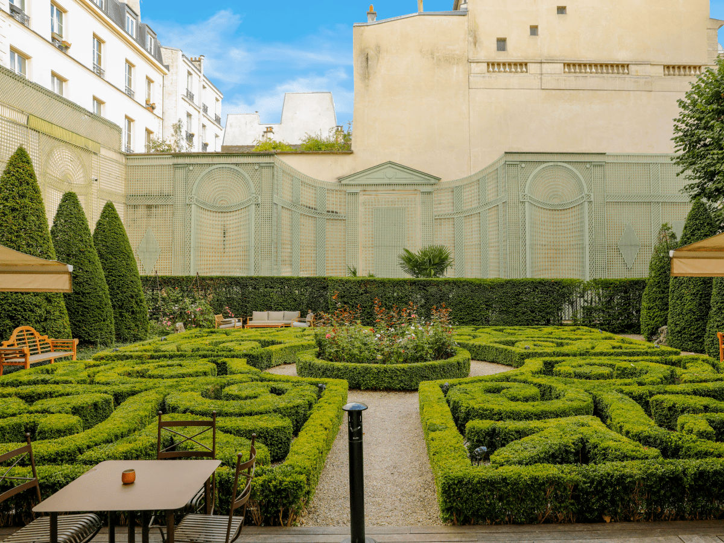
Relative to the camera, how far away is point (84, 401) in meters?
5.43

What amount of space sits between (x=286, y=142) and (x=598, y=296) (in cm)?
2821

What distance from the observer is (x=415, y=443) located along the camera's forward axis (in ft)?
17.9

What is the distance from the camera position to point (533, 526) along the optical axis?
3.52 metres

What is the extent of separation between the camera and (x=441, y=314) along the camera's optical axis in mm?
13141

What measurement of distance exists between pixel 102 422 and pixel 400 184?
1670 centimetres

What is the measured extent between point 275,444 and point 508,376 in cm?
364

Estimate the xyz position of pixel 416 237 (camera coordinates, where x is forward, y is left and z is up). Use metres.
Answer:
(20.20, -2.19, 1.38)

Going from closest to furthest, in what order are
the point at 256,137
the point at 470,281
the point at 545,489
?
the point at 545,489 → the point at 470,281 → the point at 256,137

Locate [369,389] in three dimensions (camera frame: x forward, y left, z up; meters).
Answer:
(7.88, -0.12, -1.85)

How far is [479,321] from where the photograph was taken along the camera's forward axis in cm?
1465

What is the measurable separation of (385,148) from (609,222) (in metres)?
9.59

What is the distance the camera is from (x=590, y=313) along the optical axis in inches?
604

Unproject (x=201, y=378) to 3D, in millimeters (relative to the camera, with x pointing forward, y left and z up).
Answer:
(6766, 2164, -1437)

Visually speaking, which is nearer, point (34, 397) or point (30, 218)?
point (34, 397)

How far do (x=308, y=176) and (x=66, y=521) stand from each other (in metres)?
17.8

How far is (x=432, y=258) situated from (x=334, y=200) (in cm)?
637

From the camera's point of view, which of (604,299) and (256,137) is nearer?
(604,299)

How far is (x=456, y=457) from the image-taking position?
13.3 ft

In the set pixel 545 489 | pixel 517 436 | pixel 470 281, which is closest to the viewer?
pixel 545 489

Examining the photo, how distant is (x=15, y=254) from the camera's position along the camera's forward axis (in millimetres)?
4773

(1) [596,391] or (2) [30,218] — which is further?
(2) [30,218]

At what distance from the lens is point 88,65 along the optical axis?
23.2 m
